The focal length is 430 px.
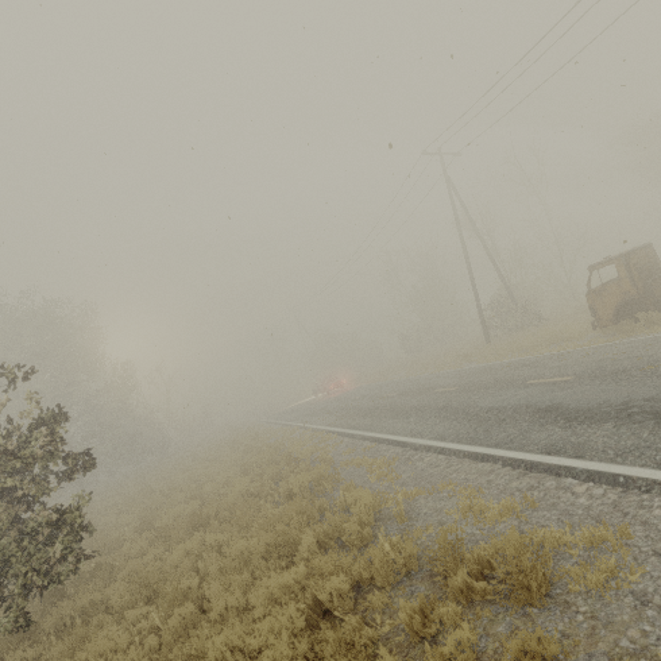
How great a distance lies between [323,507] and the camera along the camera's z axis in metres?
8.51

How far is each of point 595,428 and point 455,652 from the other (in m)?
4.90

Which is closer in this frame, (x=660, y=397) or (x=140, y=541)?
(x=660, y=397)

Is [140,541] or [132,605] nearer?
[132,605]

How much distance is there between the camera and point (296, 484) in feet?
34.4

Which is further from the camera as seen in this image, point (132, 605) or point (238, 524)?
point (238, 524)

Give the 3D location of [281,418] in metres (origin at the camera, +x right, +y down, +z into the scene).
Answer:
(-3.70, 6.78, 31.94)

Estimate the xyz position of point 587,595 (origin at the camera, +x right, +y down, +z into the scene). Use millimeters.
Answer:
(2298, 2380, 3648)

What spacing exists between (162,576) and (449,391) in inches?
413

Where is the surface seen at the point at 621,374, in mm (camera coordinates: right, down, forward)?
(6083, 961, 8980)

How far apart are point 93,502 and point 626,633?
26846mm

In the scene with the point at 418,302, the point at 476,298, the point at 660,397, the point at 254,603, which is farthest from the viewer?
the point at 418,302

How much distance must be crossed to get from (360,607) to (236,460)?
46.3ft

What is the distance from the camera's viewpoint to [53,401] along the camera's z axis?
2859 centimetres

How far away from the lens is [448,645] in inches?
131

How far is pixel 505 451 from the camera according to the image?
751 cm

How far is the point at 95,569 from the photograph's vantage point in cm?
953

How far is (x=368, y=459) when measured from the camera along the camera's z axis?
11.0 m

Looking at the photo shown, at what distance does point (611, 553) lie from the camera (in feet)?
13.4

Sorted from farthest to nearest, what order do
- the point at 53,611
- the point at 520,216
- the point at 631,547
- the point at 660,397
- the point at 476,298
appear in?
the point at 520,216 > the point at 476,298 > the point at 53,611 > the point at 660,397 > the point at 631,547

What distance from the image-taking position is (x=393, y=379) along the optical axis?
28.4 metres
